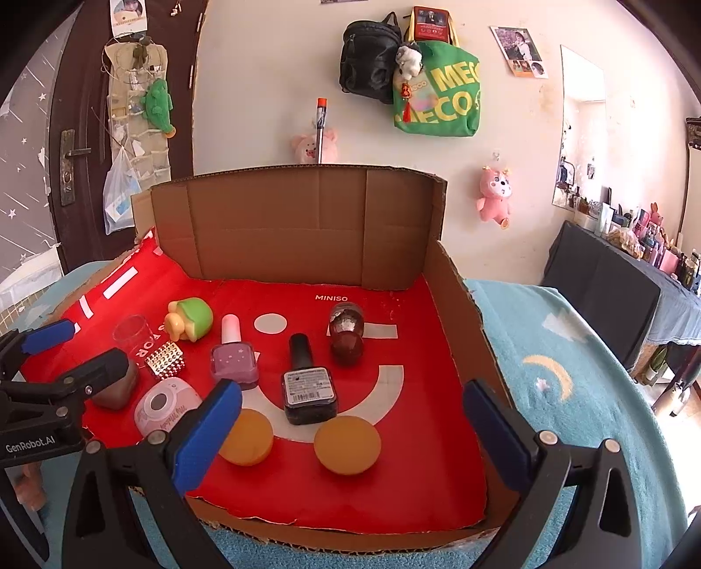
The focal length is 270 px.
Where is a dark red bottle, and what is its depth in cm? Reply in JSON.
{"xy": [346, 334], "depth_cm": 20.7}
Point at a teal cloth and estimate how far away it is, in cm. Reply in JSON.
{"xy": [570, 372], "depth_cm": 20.0}
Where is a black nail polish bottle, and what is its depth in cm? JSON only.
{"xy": [308, 384], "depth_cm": 16.4}
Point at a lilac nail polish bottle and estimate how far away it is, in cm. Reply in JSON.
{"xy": [232, 356], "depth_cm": 18.0}
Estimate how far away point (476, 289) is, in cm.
34.2
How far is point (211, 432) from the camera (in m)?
0.078
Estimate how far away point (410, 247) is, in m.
0.278
